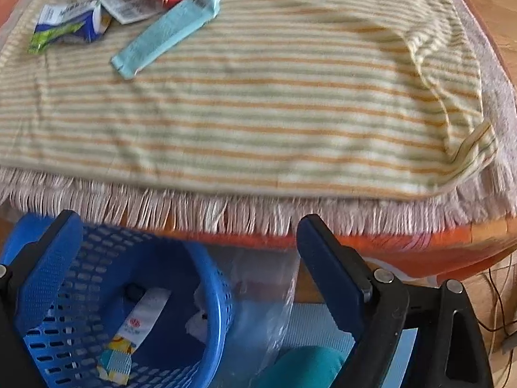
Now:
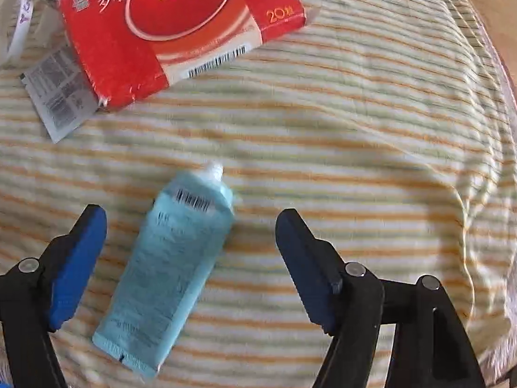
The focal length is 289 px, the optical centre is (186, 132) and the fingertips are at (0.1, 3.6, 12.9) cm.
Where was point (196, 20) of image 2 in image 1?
out of view
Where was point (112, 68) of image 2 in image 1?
out of view
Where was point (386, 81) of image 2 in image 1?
out of view
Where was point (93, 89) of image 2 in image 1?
out of view
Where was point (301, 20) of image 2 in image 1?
out of view
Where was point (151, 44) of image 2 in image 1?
out of view
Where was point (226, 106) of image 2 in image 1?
[238, 1]
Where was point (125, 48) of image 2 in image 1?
out of view
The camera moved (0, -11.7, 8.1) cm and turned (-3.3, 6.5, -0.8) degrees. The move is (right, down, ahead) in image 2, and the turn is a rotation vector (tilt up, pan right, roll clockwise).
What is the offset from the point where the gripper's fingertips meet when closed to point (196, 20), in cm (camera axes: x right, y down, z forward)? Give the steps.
Same point in image 1: out of view, so can't triangulate
Depth ≈ 15.1 cm
Right of the camera ≈ 0.5 cm
Down from the camera ≈ -6.1 cm
From the fingertips = (right, down, depth) - fingertips = (0.5, -6.1, 15.1) - (0.1, 3.6, 12.9) = (0.4, -9.7, 2.2) cm
Would closing now pinch that exact spot? no
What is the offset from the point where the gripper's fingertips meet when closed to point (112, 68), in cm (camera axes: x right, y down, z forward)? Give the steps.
Same point in image 1: out of view, so can't triangulate
Depth ≈ 14.8 cm
Right of the camera ≈ -4.0 cm
Down from the camera ≈ -3.4 cm
From the fingertips = (right, down, depth) - fingertips = (-4.0, -3.4, 14.8) - (0.1, 3.6, 12.9) = (-4.1, -7.0, 1.9) cm
Would closing now pinch that exact spot? no
